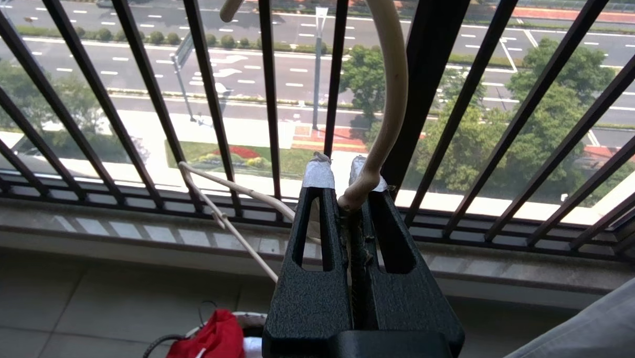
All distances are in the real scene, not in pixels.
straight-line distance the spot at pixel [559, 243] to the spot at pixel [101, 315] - 1526 millimeters.
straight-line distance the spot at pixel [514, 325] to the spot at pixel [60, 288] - 1645 millimeters.
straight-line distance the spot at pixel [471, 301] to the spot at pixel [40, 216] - 1537 millimeters.
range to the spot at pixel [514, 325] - 1160 millimeters.
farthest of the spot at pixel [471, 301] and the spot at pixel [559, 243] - The spot at pixel [471, 301].
